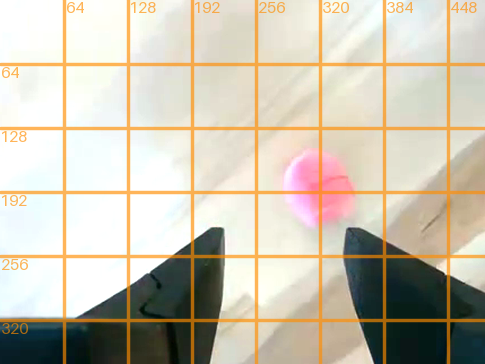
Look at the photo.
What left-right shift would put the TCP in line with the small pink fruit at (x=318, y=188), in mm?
right: 20 mm
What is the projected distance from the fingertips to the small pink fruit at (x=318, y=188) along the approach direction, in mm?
76 mm
